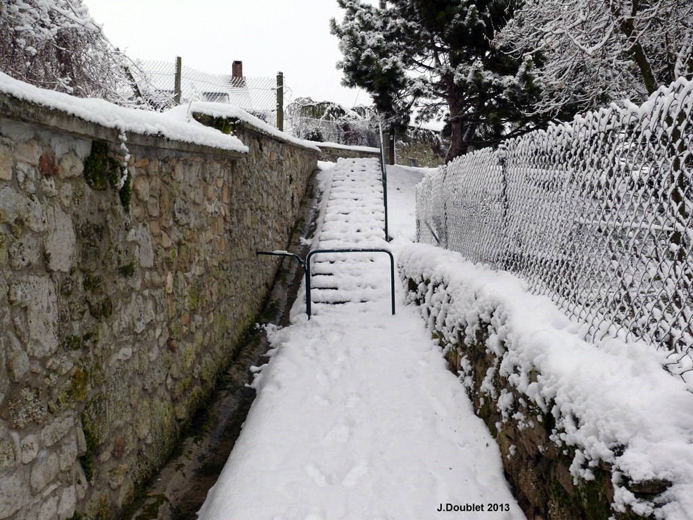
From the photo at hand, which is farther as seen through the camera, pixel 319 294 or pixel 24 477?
pixel 319 294

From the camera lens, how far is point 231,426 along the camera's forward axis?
10.1 feet

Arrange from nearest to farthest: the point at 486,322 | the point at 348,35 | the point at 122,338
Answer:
the point at 122,338, the point at 486,322, the point at 348,35

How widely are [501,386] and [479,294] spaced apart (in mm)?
686

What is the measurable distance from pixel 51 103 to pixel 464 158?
3392 mm

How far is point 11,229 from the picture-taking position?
4.83ft

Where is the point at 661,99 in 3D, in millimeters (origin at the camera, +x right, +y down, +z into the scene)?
(1109, -564, 1513)

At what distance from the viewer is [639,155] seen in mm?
1791

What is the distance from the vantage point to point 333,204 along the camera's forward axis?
7.95 m

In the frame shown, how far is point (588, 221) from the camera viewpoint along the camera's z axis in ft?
6.75

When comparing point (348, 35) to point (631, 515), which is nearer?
point (631, 515)

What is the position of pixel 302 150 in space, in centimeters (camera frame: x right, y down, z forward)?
(-84, -207, 814)

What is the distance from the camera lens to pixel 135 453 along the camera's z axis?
7.37ft

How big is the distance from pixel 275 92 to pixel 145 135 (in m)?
7.36

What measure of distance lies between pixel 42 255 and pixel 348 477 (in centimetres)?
190

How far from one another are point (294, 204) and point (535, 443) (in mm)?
5952

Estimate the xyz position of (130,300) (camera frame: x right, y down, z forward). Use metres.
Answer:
(-1.14, 0.21, 2.28)

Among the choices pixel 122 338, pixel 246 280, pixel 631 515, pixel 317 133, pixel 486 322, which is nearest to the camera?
pixel 631 515

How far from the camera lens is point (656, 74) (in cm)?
591

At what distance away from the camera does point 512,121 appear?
938 centimetres

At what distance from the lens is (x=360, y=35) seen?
9.99 metres

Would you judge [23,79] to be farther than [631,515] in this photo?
Yes

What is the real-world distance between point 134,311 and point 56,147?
94 centimetres
